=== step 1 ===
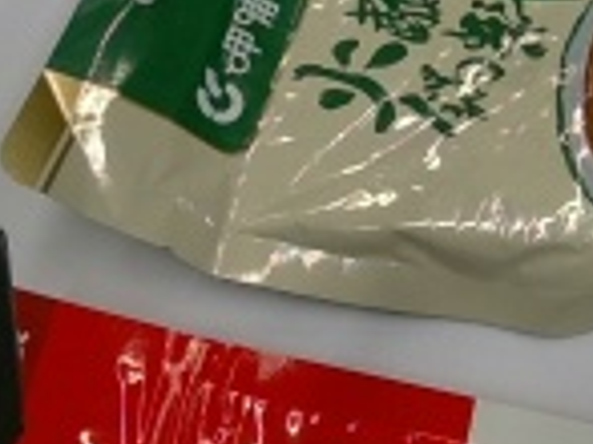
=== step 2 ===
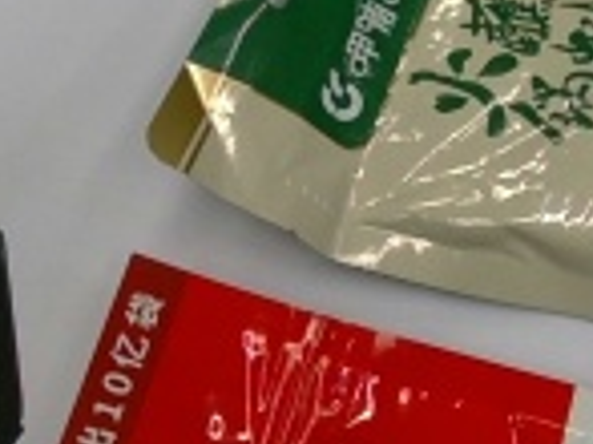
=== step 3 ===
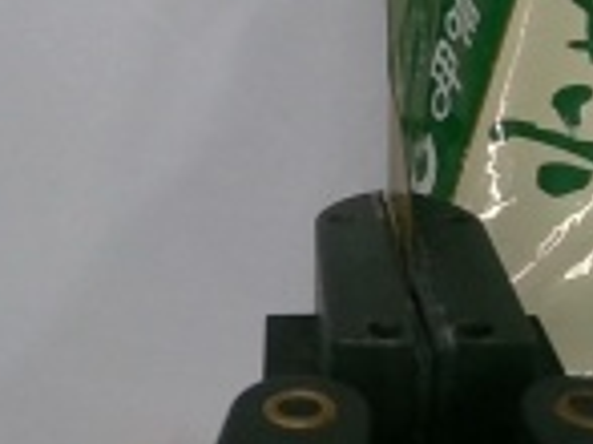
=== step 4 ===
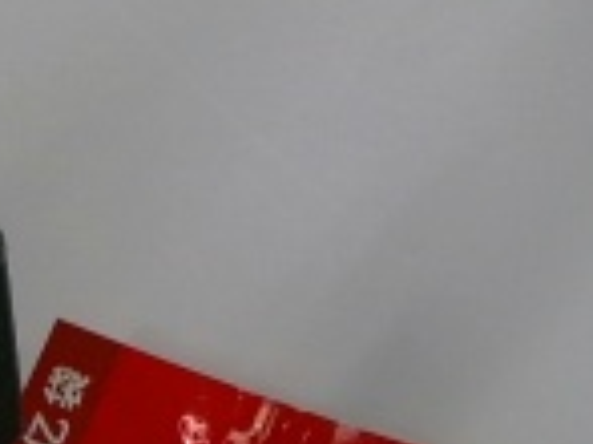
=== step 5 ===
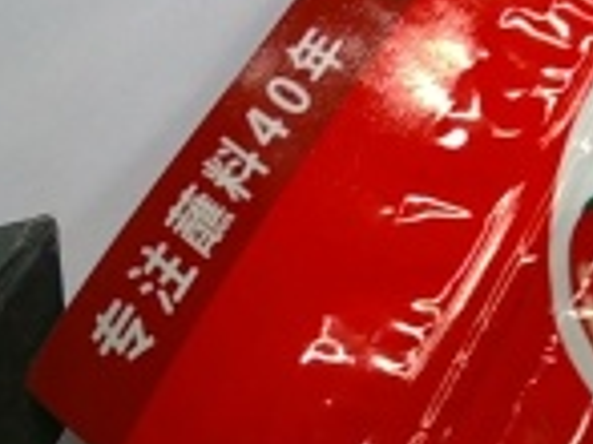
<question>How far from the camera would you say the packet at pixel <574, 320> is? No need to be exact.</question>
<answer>About 11 cm</answer>
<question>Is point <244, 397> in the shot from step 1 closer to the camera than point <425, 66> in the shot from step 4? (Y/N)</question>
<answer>Y</answer>
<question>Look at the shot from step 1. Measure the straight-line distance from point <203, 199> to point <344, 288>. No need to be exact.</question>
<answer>About 4 cm</answer>
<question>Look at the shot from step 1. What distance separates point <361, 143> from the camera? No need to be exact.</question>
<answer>About 20 cm</answer>
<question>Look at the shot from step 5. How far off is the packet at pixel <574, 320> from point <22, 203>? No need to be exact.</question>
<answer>About 8 cm</answer>
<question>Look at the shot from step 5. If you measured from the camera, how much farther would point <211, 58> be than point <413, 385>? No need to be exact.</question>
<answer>About 3 cm</answer>
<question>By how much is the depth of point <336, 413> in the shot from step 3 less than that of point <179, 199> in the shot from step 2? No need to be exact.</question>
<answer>15 cm</answer>
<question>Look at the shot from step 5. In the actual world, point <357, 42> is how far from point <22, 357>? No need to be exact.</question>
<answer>About 6 cm</answer>
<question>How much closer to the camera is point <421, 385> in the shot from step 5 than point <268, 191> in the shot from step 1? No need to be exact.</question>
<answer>9 cm</answer>
